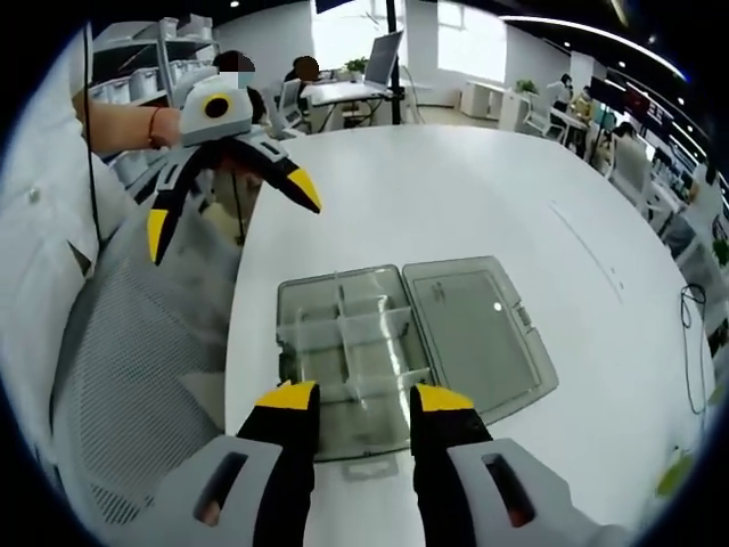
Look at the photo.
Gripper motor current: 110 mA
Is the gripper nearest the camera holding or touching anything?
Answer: The gripper isn't holding anything; its jaws are open over the near edge of the box.
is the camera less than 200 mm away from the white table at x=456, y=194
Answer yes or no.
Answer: No
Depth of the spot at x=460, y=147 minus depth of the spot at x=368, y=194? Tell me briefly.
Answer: It's 146 mm deeper.
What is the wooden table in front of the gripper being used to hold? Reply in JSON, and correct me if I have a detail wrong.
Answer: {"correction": "The table in front of the gripper has a plain white top, not a wooden one.", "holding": "an open plastic box"}
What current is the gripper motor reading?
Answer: The gripper motor current reads 110 mA.
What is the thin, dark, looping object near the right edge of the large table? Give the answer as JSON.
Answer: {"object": "cable"}
